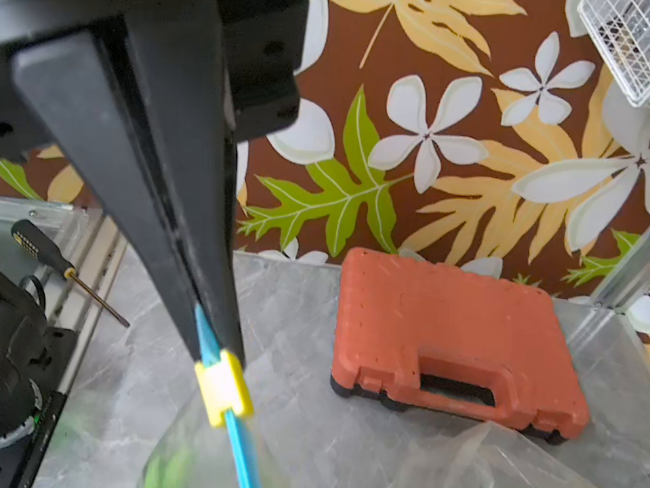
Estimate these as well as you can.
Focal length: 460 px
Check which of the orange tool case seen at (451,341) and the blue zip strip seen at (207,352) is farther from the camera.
the orange tool case
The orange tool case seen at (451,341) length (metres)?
0.267 m
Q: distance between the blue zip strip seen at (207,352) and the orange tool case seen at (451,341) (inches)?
17.8 in
